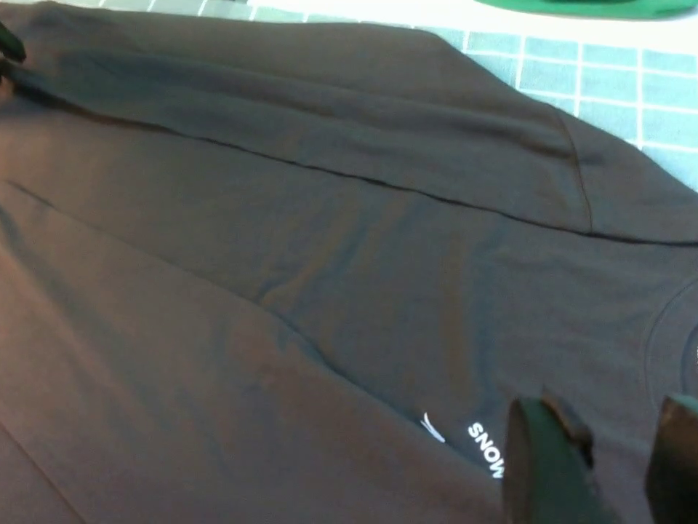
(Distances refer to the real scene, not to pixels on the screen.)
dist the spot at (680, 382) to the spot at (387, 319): 17.6cm
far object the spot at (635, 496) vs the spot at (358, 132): The spot at (358, 132)
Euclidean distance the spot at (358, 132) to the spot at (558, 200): 15.1cm
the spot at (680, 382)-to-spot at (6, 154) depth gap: 10.6cm
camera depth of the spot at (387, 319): 41.9cm
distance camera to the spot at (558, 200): 45.5cm
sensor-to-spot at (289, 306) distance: 42.7cm
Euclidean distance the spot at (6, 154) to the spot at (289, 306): 25.5cm
